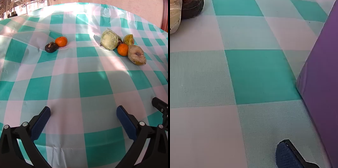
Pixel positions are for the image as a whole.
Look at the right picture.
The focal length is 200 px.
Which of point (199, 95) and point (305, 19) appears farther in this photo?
point (305, 19)

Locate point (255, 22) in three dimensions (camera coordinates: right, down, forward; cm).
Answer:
(0.4, -6.5, 20.6)

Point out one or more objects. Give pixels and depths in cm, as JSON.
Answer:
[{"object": "checked desk", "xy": [194, 82], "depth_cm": 13.9}]

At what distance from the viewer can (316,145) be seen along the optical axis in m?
0.132

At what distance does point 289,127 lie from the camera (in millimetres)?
135

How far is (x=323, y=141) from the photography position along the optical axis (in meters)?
0.131

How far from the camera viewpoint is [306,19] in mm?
240

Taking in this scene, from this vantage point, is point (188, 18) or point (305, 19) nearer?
point (188, 18)

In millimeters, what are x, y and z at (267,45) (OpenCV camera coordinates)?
(14, -36, 185)

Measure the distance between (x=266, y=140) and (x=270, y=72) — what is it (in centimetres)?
6.1

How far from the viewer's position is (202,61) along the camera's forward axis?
0.154 m

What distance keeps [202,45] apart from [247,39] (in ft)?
0.147

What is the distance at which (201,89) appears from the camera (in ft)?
0.450

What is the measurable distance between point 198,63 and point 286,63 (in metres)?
0.078

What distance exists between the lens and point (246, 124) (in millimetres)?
129

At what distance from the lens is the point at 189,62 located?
150 mm

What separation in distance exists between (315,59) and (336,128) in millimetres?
47

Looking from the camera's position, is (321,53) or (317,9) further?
(317,9)
